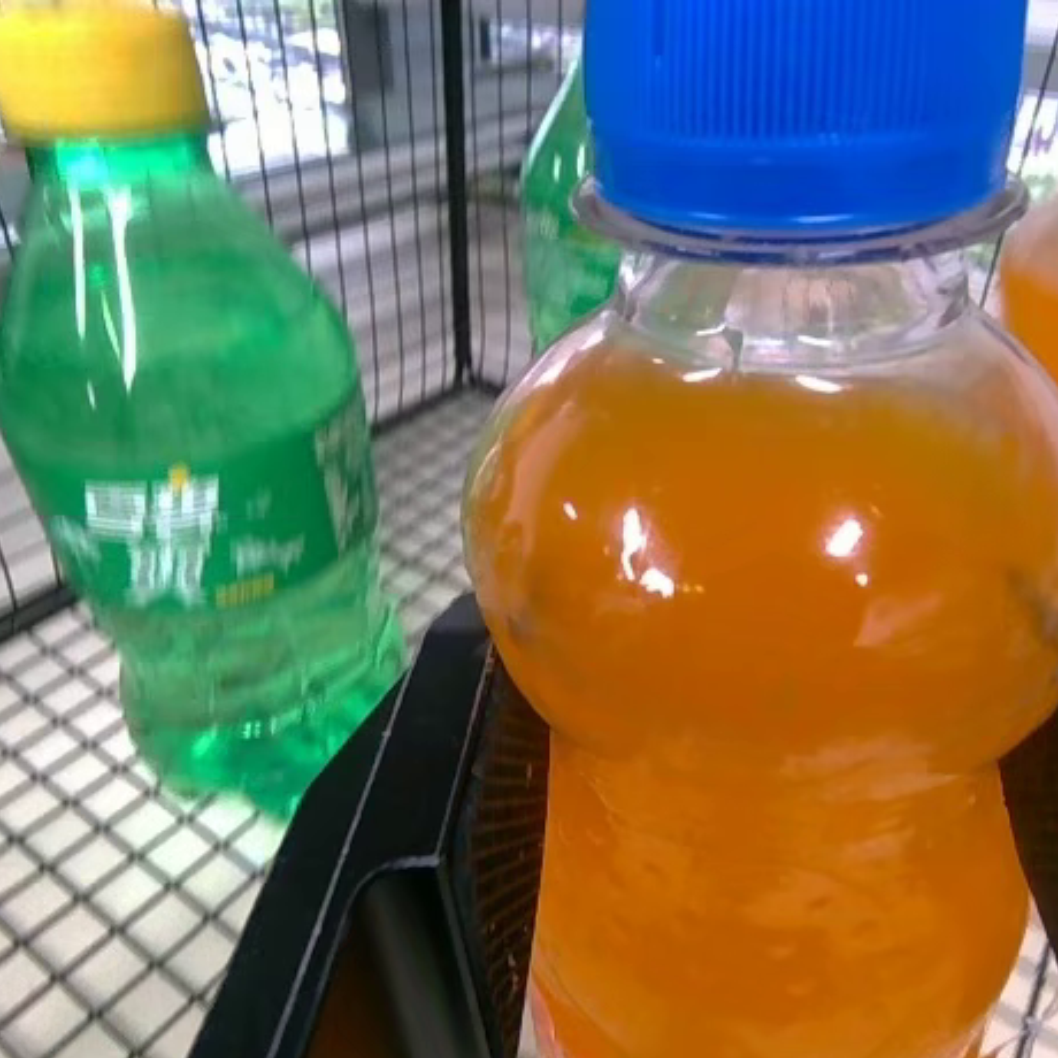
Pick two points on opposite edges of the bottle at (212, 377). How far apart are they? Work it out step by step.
True size: about 6.3 cm
Edge pixels: (17, 462), (342, 322)
Size in the image = sqrt((342 - 17)^2 + (462 - 322)^2) = 354 px
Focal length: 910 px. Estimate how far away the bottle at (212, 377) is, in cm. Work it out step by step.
Distance = focal length * true size / size in the image = 910 * 6.3 / 354 = 16.2 cm
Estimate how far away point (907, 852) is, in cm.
7.9
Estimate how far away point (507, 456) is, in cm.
7.2
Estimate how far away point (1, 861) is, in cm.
20.6
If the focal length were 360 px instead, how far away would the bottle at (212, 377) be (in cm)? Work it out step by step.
Distance = focal length * true size / size in the image = 360 * 6.3 / 354 = 6.4 cm
